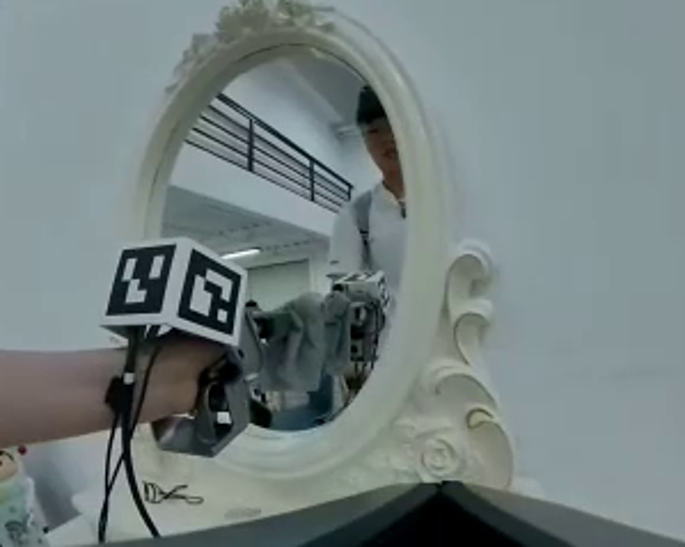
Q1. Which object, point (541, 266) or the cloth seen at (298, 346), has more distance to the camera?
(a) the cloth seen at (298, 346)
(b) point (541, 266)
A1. a

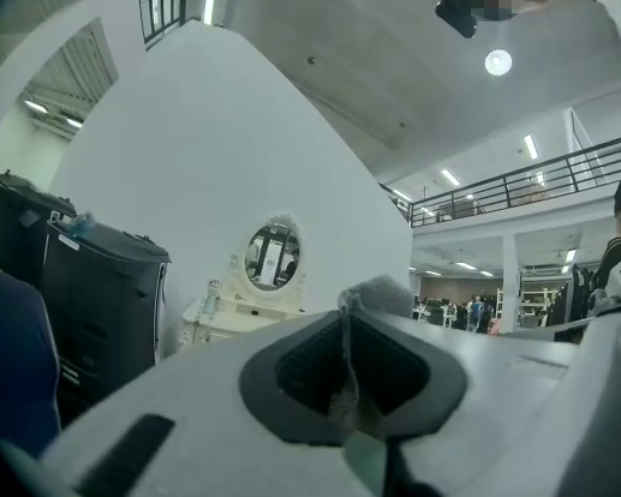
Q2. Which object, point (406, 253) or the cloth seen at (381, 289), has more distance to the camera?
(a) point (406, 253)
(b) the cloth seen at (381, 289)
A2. a

